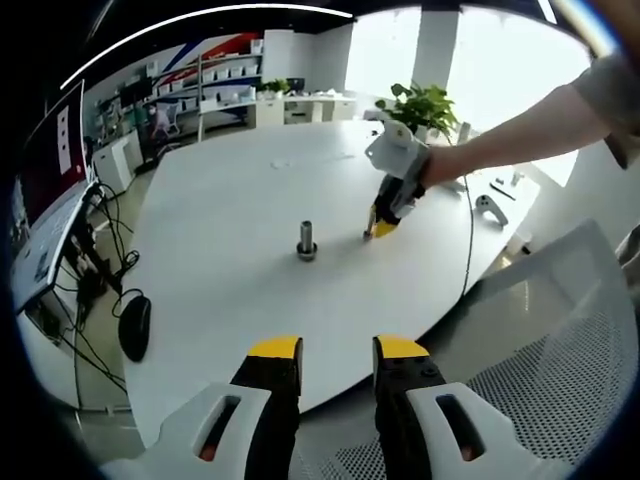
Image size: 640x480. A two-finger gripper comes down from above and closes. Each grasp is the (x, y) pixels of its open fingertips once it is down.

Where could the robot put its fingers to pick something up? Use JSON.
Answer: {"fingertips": [[287, 238], [325, 243]]}

